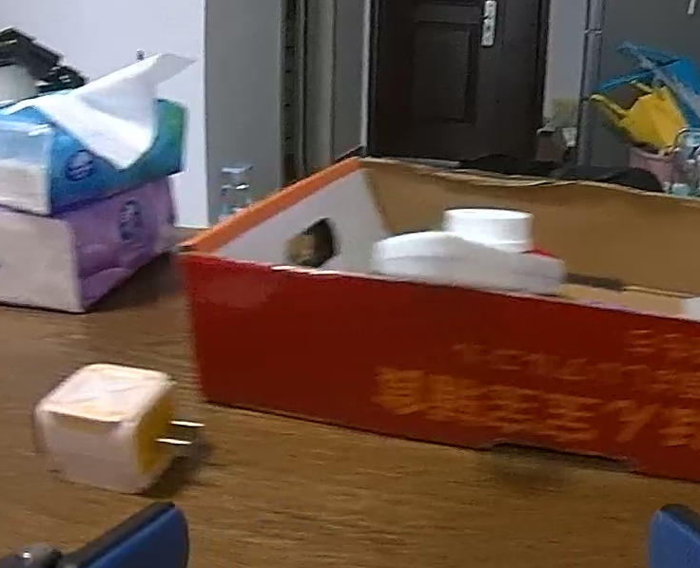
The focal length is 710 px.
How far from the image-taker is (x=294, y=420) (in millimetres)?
295

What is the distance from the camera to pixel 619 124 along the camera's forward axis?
2510mm

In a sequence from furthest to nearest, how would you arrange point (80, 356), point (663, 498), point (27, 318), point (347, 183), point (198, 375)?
1. point (347, 183)
2. point (27, 318)
3. point (80, 356)
4. point (198, 375)
5. point (663, 498)

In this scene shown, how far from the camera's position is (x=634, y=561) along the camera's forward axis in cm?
20.8

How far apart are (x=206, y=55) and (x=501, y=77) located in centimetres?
237.4

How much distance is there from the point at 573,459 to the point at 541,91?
14.557 feet

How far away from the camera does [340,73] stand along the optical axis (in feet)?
13.68

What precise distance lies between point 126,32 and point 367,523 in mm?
2785

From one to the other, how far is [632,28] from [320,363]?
2755mm

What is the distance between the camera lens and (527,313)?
0.24m

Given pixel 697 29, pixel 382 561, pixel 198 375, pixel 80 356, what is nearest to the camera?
pixel 382 561

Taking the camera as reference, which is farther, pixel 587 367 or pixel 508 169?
pixel 508 169

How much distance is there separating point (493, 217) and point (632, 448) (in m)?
0.12

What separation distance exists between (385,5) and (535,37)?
3.269 feet

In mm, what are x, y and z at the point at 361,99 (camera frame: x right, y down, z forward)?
(64, -1231, 4617)

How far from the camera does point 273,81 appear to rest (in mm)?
3305

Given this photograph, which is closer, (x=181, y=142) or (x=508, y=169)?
(x=181, y=142)

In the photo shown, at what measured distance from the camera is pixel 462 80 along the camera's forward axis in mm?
4452

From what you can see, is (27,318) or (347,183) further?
(347,183)

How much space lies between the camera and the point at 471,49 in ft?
14.35

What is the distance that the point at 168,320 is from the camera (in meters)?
0.40

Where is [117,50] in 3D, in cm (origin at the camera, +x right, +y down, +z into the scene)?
(-95.1, -95.0, 266.1)

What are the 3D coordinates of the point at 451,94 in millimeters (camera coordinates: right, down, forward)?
(643, -1249, 4506)
